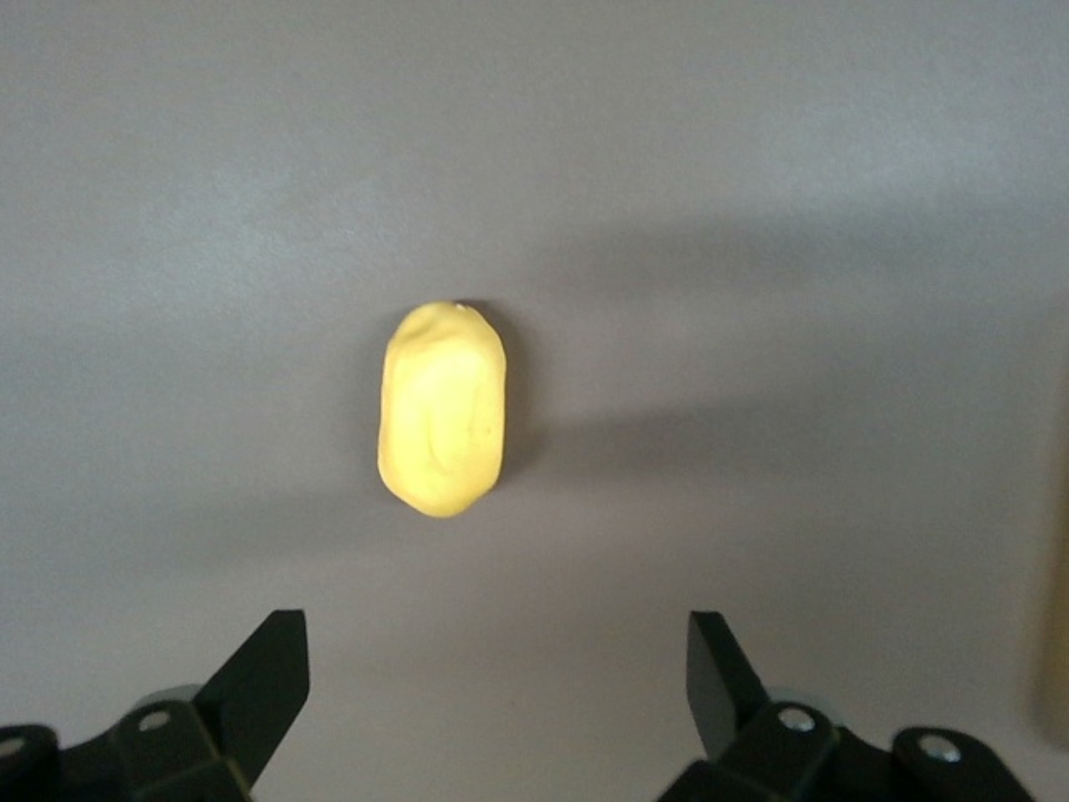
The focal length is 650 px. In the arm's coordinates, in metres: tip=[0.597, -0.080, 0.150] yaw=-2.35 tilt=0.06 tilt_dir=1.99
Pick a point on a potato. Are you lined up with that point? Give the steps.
Potato: at (443, 410)
Going straight down, the gripper lands at: (524, 497)
Error right in the image ≈ -0.028 m
Error up in the image ≈ 0.048 m
Image right, in the arm's axes = (cos(yaw), sin(yaw)) = (cos(-2.35), sin(-2.35)) = (-0.703, -0.711)
Image up, in the arm's axes = (-sin(yaw), cos(yaw)) = (0.711, -0.703)
Move = error right · image right + error up · image up = -0.028 · (-0.703, -0.711) + 0.048 · (0.711, -0.703) = (0.054, -0.014) m
New position = tip + move = (0.597, -0.080) + (0.054, -0.014) = (0.651, -0.094) m
Length of the move = √(0.054² + (-0.014)²) = 0.056 m
Lined up (within 0.02 m)? 0.056 ≥ 0.02, so no
